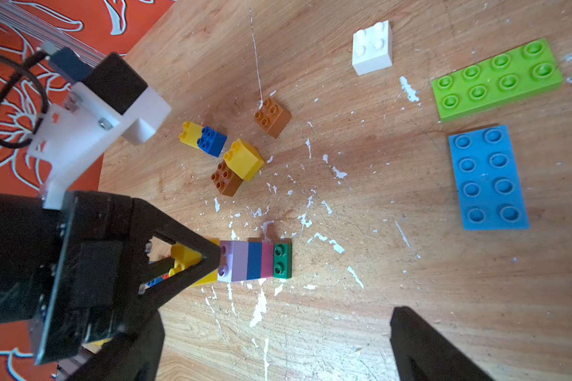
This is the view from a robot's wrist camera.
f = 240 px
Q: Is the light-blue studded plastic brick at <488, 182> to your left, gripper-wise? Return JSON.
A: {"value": false}
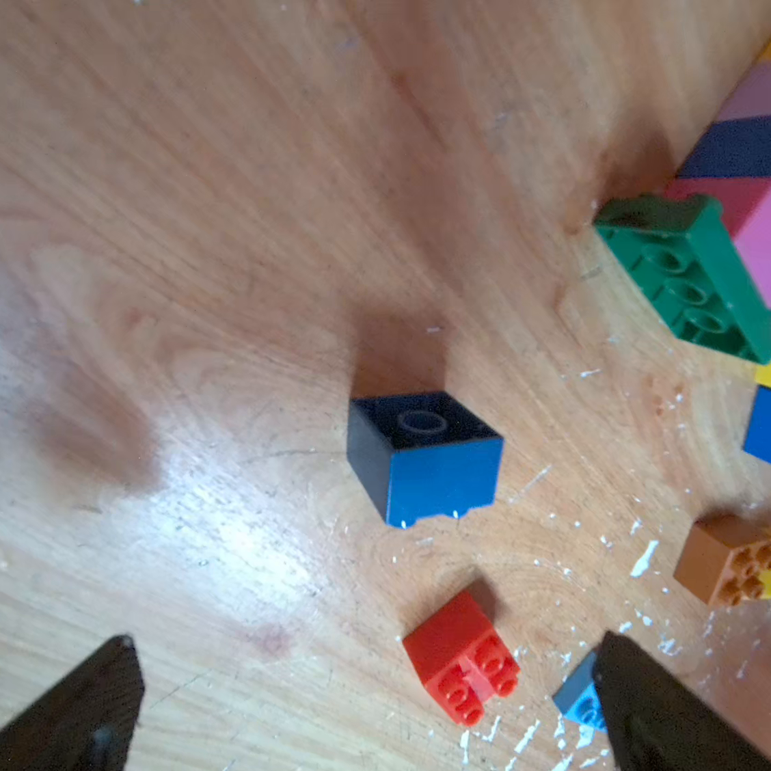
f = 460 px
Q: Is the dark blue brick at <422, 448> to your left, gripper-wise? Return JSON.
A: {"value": false}
